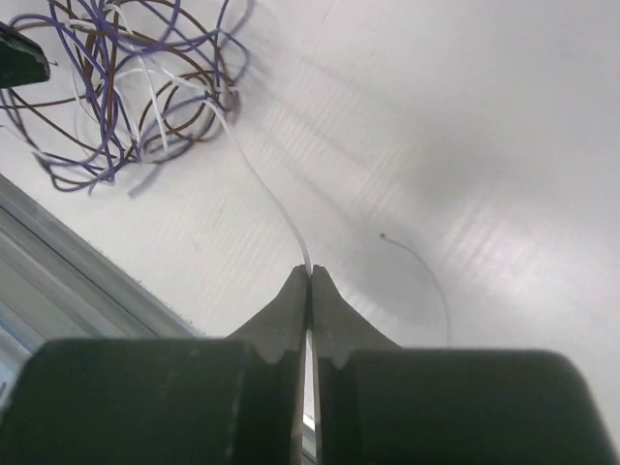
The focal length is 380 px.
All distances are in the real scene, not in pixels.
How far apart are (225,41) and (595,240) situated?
9.00 inches

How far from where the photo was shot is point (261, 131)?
0.226m

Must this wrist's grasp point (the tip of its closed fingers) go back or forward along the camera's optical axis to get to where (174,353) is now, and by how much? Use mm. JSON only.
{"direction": "back", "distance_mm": 115}

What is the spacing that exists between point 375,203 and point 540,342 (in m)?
0.110

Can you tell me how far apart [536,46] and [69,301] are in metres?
0.332

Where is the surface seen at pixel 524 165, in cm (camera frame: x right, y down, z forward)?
(10.4, -3.3, 18.8)

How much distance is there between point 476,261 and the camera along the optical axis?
19.6 centimetres

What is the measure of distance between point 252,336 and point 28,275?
286 millimetres

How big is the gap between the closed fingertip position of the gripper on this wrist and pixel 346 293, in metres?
0.073

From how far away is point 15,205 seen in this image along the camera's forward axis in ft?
0.931

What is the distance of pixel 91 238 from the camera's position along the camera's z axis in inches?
10.41

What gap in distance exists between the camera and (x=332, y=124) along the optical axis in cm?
21.4

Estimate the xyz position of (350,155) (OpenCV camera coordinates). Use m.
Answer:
(0.020, -0.043, 0.212)

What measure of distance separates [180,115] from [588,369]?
0.267 metres

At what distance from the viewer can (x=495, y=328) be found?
0.644ft

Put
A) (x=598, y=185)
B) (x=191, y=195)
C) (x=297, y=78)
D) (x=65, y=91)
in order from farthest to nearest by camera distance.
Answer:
(x=65, y=91), (x=191, y=195), (x=297, y=78), (x=598, y=185)

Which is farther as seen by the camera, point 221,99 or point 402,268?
point 221,99

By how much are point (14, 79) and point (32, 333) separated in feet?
0.641

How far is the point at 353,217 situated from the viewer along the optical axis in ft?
0.700

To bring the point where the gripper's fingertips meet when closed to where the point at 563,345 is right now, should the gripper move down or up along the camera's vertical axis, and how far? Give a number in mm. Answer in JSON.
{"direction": "down", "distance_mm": 39}

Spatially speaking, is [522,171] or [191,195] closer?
[522,171]

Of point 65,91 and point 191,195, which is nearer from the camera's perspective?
point 191,195

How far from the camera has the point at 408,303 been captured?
0.208m

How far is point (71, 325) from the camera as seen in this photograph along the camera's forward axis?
27.5 centimetres

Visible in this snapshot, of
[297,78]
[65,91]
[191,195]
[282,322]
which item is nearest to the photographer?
[282,322]

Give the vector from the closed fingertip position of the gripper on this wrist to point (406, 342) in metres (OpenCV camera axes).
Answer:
(0.053, 0.044, 0.061)

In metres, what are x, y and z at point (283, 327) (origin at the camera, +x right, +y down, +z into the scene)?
(-0.007, 0.022, 0.088)
